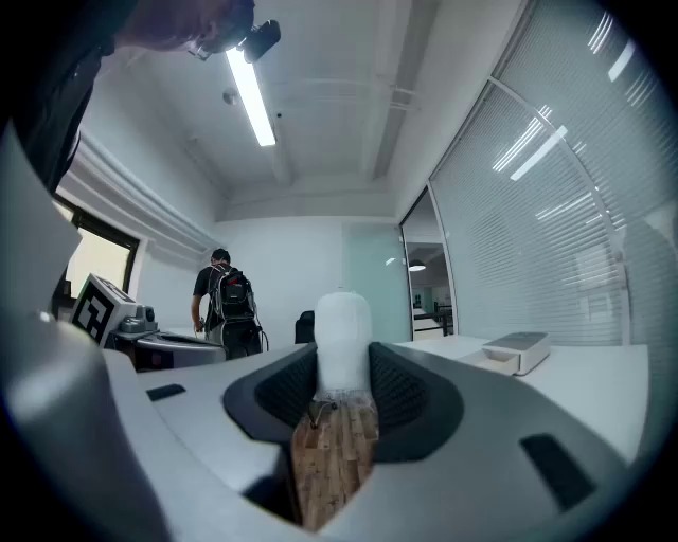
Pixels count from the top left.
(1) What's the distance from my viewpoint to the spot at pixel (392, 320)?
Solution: roughly 1.97 m
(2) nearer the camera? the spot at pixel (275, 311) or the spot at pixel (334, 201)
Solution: the spot at pixel (275, 311)
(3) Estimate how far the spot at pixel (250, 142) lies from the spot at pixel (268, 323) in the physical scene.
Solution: roughly 2.60 m
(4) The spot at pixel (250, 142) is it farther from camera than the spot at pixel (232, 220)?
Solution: no
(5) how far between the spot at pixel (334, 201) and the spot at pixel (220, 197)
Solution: roughly 2.12 m
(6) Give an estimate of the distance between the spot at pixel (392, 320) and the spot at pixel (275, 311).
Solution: roughly 1.54 m
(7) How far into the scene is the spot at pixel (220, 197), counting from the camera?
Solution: roughly 2.38 m
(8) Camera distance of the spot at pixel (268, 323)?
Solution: roughly 1.97 m
